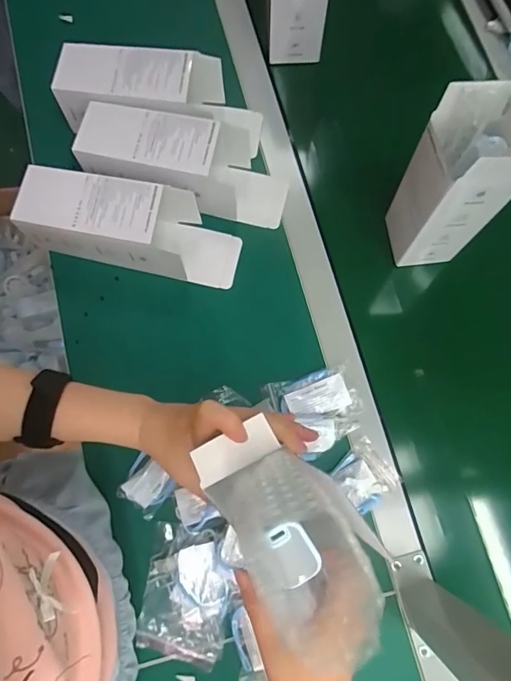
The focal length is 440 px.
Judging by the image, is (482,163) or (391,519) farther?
(391,519)

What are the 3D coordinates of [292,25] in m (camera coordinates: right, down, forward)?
(0.049, -0.407, 0.589)

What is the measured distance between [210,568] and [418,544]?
22.4cm

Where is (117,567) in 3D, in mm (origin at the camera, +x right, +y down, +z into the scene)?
(-125, 206, 390)

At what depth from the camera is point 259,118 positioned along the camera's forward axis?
1.976ft

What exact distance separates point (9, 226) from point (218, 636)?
1.126 meters

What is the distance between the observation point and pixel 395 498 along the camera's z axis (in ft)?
1.570

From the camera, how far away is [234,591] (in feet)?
1.434

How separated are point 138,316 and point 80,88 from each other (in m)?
0.273

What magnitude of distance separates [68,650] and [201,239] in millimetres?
437

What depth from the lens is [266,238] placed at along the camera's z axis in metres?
0.567

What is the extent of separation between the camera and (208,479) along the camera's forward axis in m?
0.315

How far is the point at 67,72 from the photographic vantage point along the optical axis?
1.796 feet

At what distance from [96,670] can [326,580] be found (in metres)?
0.176

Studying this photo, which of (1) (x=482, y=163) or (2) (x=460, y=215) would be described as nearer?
(1) (x=482, y=163)

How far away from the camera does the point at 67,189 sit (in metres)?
0.502

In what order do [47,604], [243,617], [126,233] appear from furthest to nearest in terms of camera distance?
[126,233]
[243,617]
[47,604]

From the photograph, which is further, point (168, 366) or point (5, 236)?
point (5, 236)

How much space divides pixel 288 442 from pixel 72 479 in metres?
0.232

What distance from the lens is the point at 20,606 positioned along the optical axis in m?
0.241

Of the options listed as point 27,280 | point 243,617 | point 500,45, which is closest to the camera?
point 243,617

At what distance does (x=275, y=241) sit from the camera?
566 mm

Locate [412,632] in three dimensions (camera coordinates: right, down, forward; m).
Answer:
(0.162, 0.302, 0.433)
